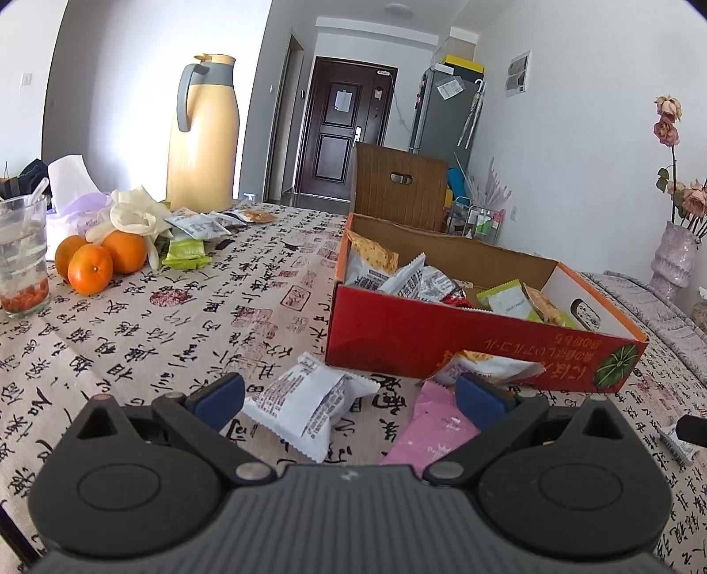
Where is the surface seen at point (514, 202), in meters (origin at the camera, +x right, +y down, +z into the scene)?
(1.054, -0.588, 1.891)

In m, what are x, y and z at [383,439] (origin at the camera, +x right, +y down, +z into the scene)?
(0.021, 0.092, 0.195)

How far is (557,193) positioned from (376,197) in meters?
0.998

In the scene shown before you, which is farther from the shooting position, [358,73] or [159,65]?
[358,73]

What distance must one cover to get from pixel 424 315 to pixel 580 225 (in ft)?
4.652

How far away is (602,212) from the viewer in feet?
3.431

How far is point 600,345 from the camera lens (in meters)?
0.233

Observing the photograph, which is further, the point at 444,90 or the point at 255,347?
the point at 444,90

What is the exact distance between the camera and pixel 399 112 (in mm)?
4184

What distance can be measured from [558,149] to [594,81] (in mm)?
455

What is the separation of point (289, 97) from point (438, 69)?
6.203 feet

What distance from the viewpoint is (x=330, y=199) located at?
4671mm

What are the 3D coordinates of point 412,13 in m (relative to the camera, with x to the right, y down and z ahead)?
(0.743, -3.346, 2.829)

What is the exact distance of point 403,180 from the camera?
1200 millimetres

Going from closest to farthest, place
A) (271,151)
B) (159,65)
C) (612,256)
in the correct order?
1. (612,256)
2. (159,65)
3. (271,151)

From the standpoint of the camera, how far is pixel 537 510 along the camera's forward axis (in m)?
0.042

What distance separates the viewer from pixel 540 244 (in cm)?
152.9

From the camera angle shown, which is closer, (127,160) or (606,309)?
(606,309)

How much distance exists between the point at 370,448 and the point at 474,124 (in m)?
3.247

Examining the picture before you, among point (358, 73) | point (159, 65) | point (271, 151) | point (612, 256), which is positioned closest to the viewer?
point (612, 256)

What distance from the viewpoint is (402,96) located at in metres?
4.063

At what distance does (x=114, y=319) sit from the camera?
241 mm

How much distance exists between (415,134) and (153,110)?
8.215ft
